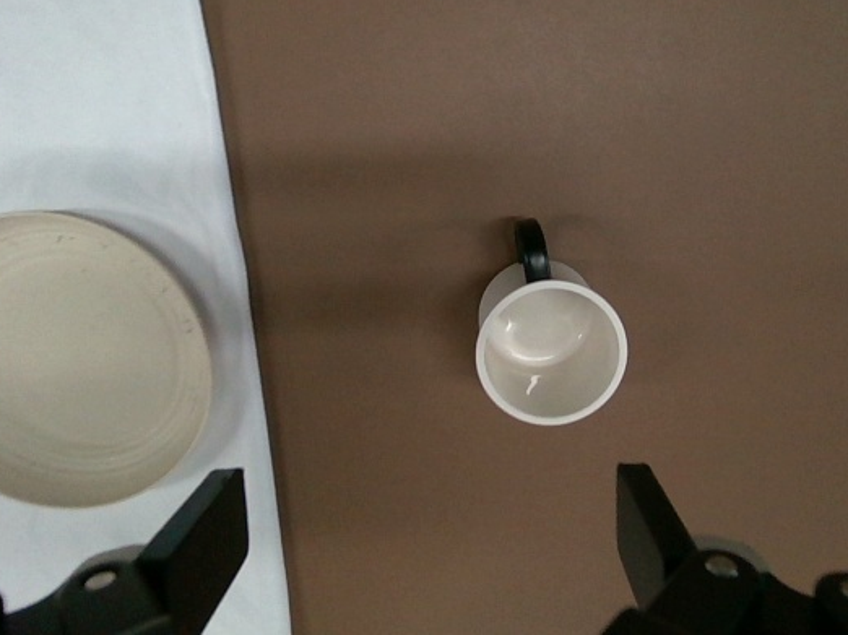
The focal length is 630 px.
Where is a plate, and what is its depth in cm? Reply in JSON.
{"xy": [64, 359], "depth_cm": 47.0}
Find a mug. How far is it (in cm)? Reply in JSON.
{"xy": [549, 343], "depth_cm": 47.7}
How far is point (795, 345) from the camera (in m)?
0.484
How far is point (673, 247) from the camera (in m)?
0.468
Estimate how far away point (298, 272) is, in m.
0.468
